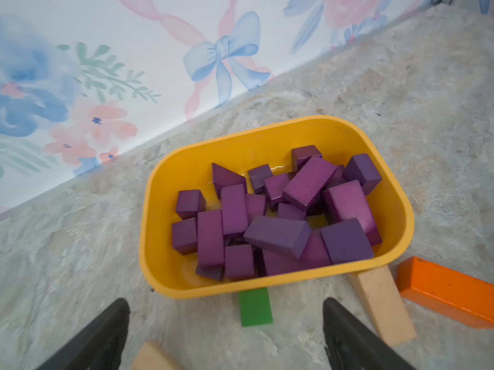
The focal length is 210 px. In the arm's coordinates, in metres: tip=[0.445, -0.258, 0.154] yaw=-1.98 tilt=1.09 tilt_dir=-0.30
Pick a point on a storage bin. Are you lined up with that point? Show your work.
Storage bin: pixel (165, 179)
Going straight down, the gripper lands at: (253, 323)
Gap right in the image ~ -0.094 m
Gap up in the image ~ 0.142 m
Image right, in the arm's axes = (cos(yaw), sin(yaw)) = (cos(-1.98), sin(-1.98)) = (-0.398, -0.917)
Image up, in the arm's axes = (-sin(yaw), cos(yaw)) = (0.917, -0.398)
Move = gap right * image right + gap up * image up = -0.094 * (-0.398, -0.917) + 0.142 * (0.917, -0.398) = (0.168, 0.030) m
New position = tip + move = (0.445, -0.258) + (0.168, 0.030) = (0.613, -0.228) m
Length of the move = sqrt(0.168**2 + 0.030**2) = 0.171 m
Lined up (within 0.02 m)? 0.171 >= 0.02, so no
